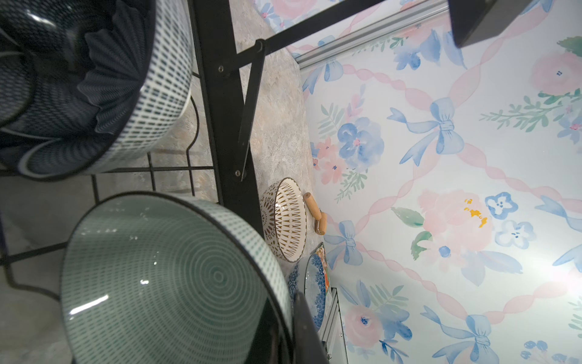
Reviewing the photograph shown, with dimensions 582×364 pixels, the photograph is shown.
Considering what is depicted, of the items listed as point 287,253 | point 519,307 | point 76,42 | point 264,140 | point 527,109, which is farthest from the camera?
point 519,307

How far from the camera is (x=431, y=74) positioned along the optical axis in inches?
21.98

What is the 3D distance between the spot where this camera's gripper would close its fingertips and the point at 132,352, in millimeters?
89

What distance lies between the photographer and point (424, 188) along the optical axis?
584 millimetres

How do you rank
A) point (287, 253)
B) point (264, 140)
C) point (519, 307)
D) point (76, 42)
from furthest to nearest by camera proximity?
point (519, 307), point (264, 140), point (287, 253), point (76, 42)

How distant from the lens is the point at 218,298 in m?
0.121

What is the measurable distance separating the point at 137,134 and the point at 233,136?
12.9cm

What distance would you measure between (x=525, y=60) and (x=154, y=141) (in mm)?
787

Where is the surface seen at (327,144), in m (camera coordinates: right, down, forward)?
(0.136, -0.127, 0.677)

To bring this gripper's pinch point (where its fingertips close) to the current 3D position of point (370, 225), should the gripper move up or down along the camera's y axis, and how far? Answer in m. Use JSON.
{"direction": "down", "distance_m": 0.070}

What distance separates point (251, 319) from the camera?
0.110 m

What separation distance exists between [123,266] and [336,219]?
63.7 cm

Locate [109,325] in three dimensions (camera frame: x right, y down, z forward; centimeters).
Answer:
(-9.1, 6.7, 10.4)

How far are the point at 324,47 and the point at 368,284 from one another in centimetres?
71.8

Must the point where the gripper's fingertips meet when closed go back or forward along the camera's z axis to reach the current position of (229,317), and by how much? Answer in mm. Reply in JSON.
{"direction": "forward", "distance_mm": 22}

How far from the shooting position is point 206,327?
120 mm

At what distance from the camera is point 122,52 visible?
117 mm

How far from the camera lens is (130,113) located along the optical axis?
6.9cm

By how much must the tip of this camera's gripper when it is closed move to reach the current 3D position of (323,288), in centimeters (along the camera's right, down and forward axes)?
(7.3, 14.1, 31.0)

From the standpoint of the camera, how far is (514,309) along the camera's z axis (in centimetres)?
53.1

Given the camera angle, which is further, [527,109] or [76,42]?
[527,109]

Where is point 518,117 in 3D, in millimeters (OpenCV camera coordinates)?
(567, -155, 497)

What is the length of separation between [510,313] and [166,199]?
2.768ft

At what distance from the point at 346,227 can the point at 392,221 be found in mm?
140

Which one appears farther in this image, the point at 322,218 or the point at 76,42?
the point at 322,218

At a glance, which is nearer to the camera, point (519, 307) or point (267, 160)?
point (267, 160)

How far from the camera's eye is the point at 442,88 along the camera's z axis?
0.551 metres
